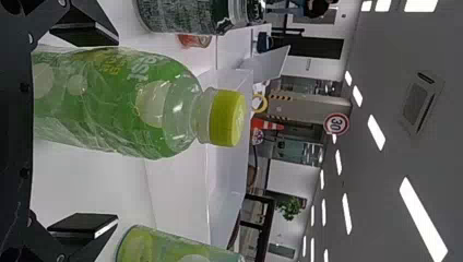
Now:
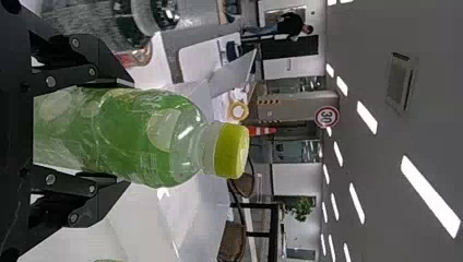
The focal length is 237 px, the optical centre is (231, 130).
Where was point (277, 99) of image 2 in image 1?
[290, 97]
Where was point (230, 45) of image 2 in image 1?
[262, 36]
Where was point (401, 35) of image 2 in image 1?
[431, 56]
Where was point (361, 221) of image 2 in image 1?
[348, 231]
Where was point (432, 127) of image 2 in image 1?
[441, 155]
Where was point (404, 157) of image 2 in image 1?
[405, 179]
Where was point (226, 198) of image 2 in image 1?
[243, 187]
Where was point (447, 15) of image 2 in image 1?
out of view
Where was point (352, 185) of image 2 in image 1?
[345, 195]
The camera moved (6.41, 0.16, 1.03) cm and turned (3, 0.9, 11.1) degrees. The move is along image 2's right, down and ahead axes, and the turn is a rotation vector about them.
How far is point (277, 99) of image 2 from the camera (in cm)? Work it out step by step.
In image 1: (290, 97)
Lens distortion: small
Without the rotation = (290, 97) rotated by (-3, -0.9, -11.1) degrees = (280, 99)
Disparity in x = 280 - 277 = 3 px, too small to triangulate
Estimated depth ≈ 783.2 cm
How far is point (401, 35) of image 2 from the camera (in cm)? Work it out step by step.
In image 1: (431, 56)
Lens distortion: small
Without the rotation = (431, 56) rotated by (-3, -0.9, -11.1) degrees = (405, 35)
Disparity in x = 405 - 401 = 4 px, too small to triangulate
Estimated depth ≈ 343.9 cm
